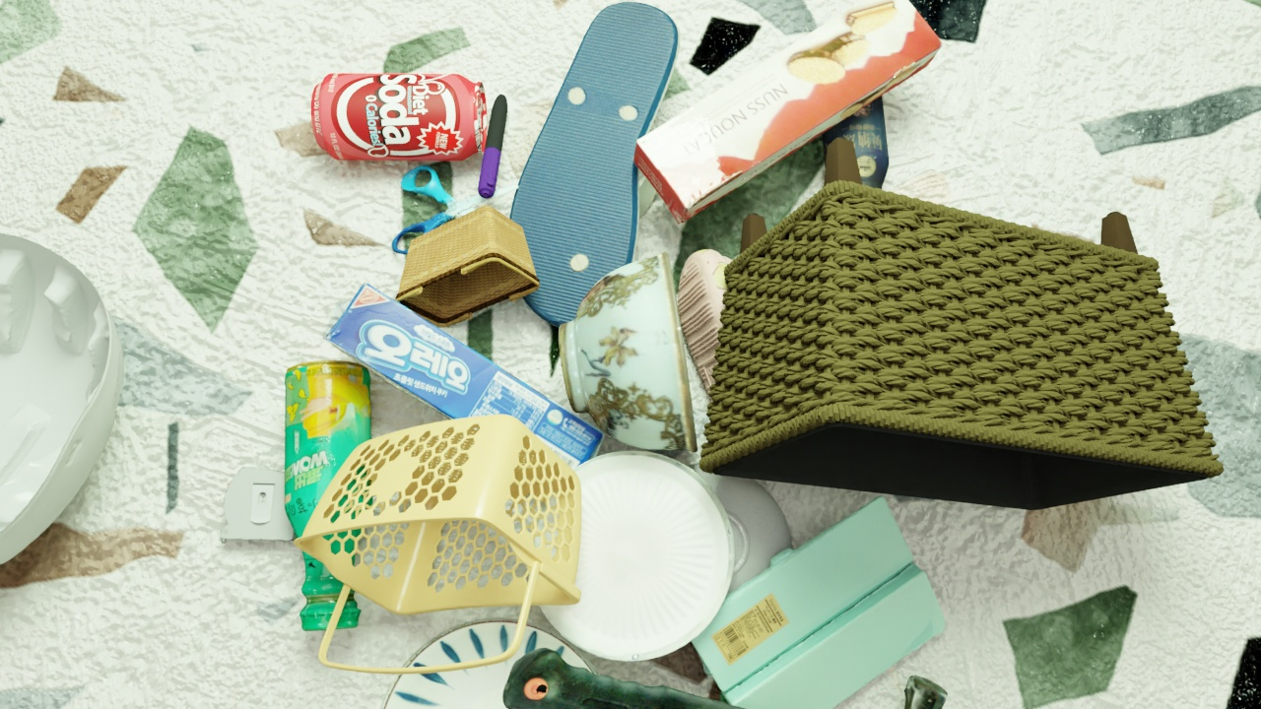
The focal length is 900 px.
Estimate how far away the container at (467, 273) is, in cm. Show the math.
Endpoints: (395, 297), (527, 244)
Physical size ≈ 11.9 cm
Apparent size = √((527 − 395)² + (297 − 244)²) = 142 px
Distance from the camera = focal length × physical size ÷ apparent size = 900 × 11.9 ÷ 142 = 75.4 cm
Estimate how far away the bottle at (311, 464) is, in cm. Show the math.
Endpoints: (326, 360), (323, 629)
Physical size ≈ 21.6 cm
Apparent size = √((326 − 323)² + (629 − 360)²) = 269 px
Distance from the camera = focal length × physical size ÷ apparent size = 900 × 21.6 ÷ 269 = 72.3 cm
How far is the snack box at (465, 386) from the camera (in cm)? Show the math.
Endpoints: (345, 307), (586, 460)
Physical size ≈ 23.0 cm
Apparent size = √((586 − 345)² + (460 − 307)²) = 285 px
Distance from the camera = focal length × physical size ÷ apparent size = 900 × 23.0 ÷ 285 = 72.6 cm
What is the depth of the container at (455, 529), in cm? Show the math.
Endpoints: (295, 541), (580, 539)
Physical size ≈ 20.4 cm
Apparent size = √((580 − 295)² + (541 − 539)²) = 285 px
Distance from the camera = focal length × physical size ÷ apparent size = 900 × 20.4 ÷ 285 = 64.4 cm
